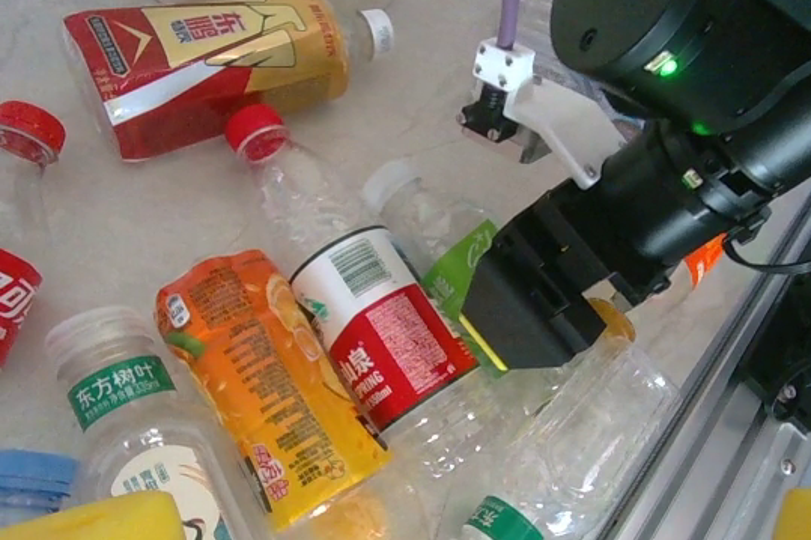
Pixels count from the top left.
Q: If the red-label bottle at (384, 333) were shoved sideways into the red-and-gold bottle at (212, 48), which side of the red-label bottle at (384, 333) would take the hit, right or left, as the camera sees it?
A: Left
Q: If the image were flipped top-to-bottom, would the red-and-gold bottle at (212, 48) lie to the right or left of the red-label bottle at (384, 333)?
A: Left
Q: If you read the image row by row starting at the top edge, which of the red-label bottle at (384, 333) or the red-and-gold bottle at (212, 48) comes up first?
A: The red-and-gold bottle
